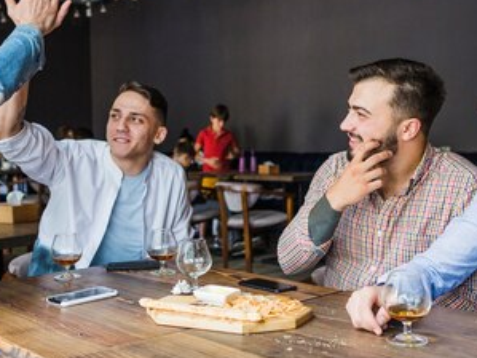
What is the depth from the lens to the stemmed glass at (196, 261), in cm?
171.5
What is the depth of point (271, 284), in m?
1.810
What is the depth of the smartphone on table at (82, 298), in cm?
173.1
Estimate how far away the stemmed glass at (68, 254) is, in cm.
193.9
